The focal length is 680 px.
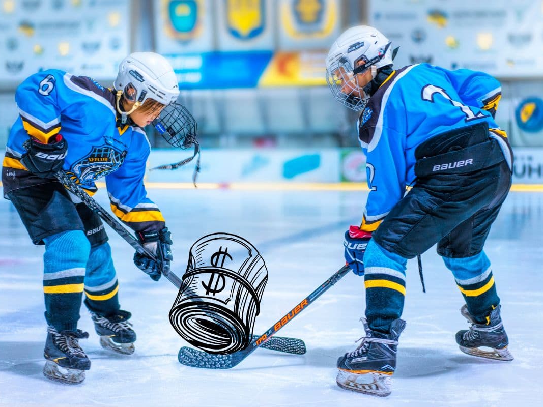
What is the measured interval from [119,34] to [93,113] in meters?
11.7

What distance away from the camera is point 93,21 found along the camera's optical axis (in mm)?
13194

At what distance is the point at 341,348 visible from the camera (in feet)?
7.57

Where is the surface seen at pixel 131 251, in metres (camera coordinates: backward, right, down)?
(-4.29, -0.88, 0.30)

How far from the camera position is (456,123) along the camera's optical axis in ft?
6.22

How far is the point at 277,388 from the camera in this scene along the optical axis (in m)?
1.90

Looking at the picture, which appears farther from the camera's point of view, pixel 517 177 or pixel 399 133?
pixel 517 177

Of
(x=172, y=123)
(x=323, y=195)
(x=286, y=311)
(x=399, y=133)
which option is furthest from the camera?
(x=323, y=195)

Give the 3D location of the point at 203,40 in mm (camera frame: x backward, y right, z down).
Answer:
(-12861, -1282, -3088)

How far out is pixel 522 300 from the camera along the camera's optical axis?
292 cm

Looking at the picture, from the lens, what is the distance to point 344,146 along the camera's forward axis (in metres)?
10.9

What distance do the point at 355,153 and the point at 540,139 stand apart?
11.2 feet

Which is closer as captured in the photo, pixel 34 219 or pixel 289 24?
pixel 34 219

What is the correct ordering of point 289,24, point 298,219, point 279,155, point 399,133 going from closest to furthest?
point 399,133
point 298,219
point 279,155
point 289,24

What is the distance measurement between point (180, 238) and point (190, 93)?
8.99 metres

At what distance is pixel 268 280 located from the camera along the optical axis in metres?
3.44

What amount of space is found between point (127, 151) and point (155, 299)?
964 mm

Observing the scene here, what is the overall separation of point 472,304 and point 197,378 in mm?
912

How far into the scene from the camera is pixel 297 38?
41.1ft

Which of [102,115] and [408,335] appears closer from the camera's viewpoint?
[102,115]

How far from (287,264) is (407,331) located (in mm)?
1402

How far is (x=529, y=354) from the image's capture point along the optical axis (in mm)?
2197

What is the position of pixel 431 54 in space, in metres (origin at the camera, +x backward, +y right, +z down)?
(-11.94, 2.81, -2.62)
